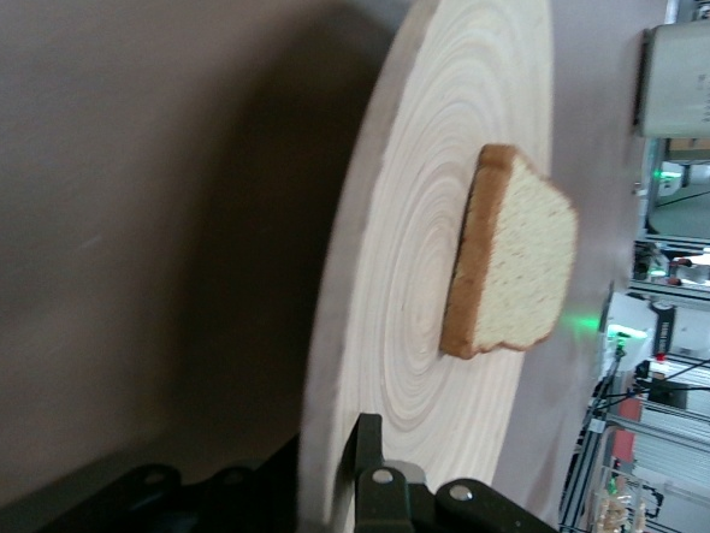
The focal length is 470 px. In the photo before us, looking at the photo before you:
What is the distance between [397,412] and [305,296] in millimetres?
67

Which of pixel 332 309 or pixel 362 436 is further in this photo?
pixel 362 436

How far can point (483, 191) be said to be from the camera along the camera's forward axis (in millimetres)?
221

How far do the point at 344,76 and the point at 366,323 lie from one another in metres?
0.10

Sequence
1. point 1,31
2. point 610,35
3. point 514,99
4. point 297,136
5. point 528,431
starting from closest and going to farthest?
1. point 1,31
2. point 297,136
3. point 514,99
4. point 528,431
5. point 610,35

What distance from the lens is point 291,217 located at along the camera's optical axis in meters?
0.17

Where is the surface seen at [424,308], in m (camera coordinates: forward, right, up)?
(0.208, 0.031, -0.019)

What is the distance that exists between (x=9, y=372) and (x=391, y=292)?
11.7 centimetres

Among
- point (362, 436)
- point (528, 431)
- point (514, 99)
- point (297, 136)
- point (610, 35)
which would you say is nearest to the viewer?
point (362, 436)

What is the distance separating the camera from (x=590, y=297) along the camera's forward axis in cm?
88.4

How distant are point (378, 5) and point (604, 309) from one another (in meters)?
1.13

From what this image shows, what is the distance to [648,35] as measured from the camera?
1.05 m

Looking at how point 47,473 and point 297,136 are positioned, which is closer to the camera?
point 47,473

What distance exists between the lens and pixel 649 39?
104.3 centimetres

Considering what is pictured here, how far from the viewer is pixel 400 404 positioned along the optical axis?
0.662 feet

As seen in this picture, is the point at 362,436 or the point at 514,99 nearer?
the point at 362,436

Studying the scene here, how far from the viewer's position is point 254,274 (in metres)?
0.16

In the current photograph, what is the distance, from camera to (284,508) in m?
0.11

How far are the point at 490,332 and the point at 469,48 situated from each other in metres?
0.14

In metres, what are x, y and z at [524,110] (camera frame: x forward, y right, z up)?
(0.260, 0.096, 0.089)

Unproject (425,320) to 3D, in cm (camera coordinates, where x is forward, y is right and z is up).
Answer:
(21.2, 3.2, -2.5)

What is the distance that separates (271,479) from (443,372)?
139mm

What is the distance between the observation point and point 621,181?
1.06 meters
